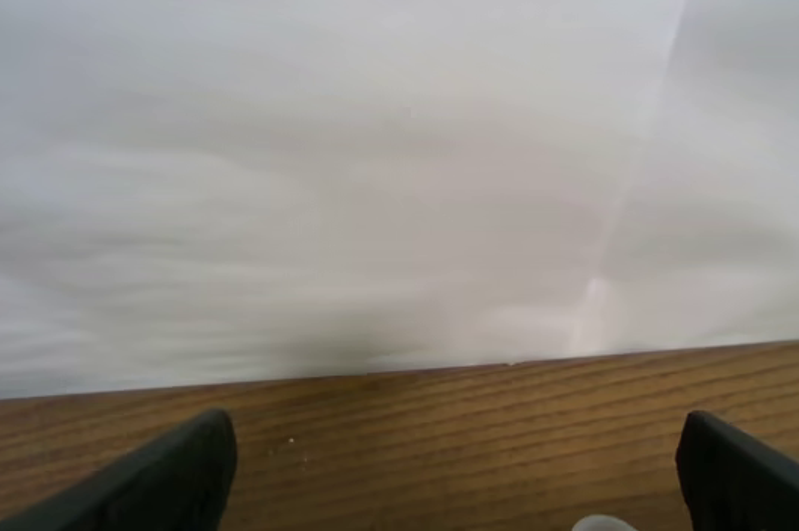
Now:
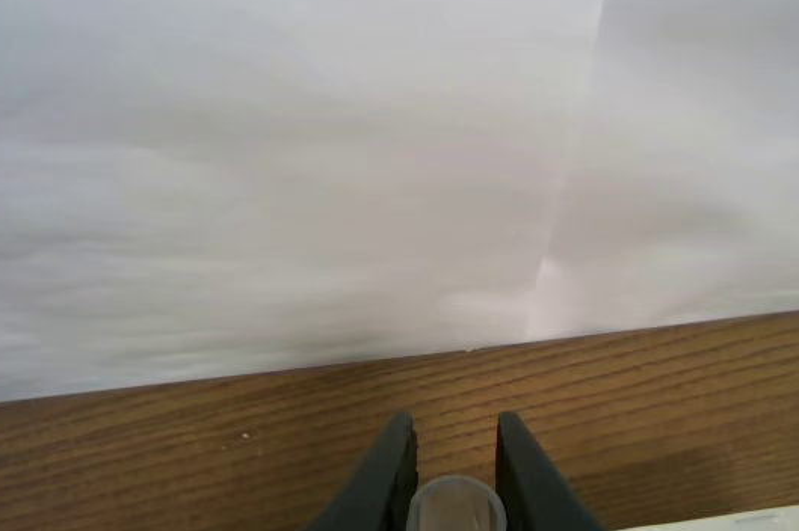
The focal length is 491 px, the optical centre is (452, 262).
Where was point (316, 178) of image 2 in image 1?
[377, 190]
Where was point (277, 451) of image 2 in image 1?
[323, 458]
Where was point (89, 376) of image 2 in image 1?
[139, 374]
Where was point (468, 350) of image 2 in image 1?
[511, 364]
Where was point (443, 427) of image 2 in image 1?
[487, 441]
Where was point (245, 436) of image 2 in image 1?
[291, 441]
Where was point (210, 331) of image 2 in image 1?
[259, 335]
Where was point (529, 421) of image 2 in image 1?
[573, 439]
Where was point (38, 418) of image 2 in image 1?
[90, 413]
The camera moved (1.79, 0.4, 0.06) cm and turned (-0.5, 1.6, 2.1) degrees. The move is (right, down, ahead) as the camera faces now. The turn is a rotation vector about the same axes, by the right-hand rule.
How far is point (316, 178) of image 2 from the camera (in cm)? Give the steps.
In image 1: (377, 190)
Lens distortion: small
Corrected for the turn = (377, 190) rotated by (0.5, -1.6, -2.1) degrees = (360, 188)
Shift in x = 360 - 316 = 44 px
Pixels from centre = 360 - 452 = -92 px
Depth = (focal length * move right - pixels from centre * move ahead) / shift = (491 * 1.79 - (-92) * 0.06) / 44 = (878.89 - (-5.52)) / 44 = 884.41 / 44 = 20.1 cm
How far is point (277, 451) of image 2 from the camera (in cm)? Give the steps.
In image 1: (323, 458)
Lens distortion: small
Corrected for the turn = (323, 458) rotated by (0.5, -1.6, -2.1) degrees = (316, 459)
Shift in x = 316 - 277 = 39 px
Pixels from centre = 316 - 452 = -136 px
Depth = (focal length * move right - pixels from centre * move ahead) / shift = (491 * 1.79 - (-136) * 0.06) / 39 = (878.89 - (-8.16)) / 39 = 887.05 / 39 = 22.7 cm
